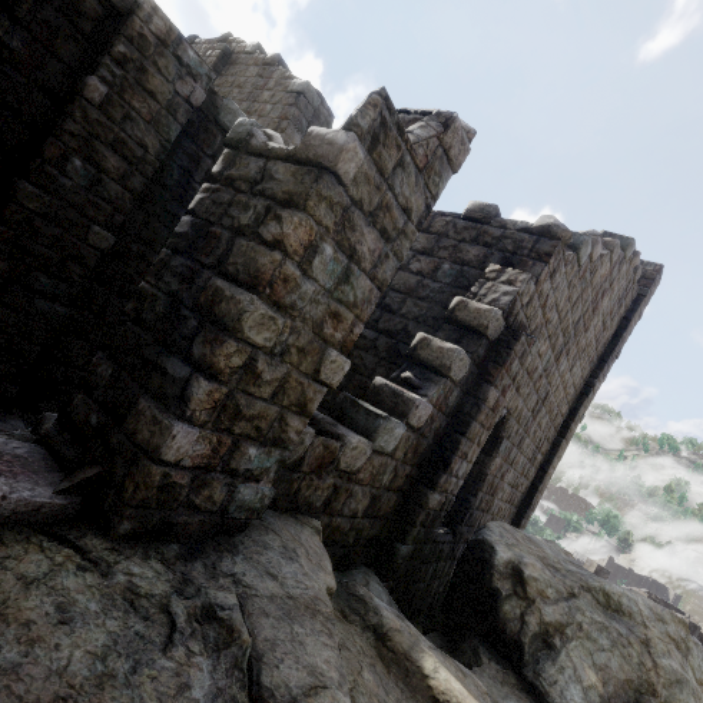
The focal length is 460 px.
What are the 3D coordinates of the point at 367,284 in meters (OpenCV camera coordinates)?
(0.14, -0.58, 4.00)

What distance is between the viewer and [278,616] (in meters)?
3.13

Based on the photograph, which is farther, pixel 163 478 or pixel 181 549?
pixel 181 549

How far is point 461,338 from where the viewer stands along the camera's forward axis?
294 inches

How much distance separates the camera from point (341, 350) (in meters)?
4.07

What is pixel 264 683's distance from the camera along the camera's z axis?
2.48 meters

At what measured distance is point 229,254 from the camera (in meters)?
3.43

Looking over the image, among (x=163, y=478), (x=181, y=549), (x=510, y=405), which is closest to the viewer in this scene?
(x=163, y=478)

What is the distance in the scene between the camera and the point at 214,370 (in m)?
3.12

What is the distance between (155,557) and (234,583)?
1.88ft

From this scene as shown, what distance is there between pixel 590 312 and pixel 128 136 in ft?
37.5

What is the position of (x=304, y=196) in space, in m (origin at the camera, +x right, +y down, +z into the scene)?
(-0.33, -1.09, 3.26)

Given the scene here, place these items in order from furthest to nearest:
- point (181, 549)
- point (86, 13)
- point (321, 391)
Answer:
point (86, 13), point (321, 391), point (181, 549)

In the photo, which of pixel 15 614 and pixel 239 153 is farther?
pixel 239 153

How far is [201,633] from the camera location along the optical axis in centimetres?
264

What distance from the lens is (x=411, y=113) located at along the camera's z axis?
14.9 feet

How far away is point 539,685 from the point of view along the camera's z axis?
6245 millimetres

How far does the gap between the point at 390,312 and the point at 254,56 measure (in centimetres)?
1211

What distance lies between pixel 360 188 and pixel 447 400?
4.43 m

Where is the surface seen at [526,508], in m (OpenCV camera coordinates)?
(5.84, 5.26, 15.12)

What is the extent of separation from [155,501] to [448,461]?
5.27 meters

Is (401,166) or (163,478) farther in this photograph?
(401,166)

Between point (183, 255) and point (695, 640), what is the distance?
1251 centimetres
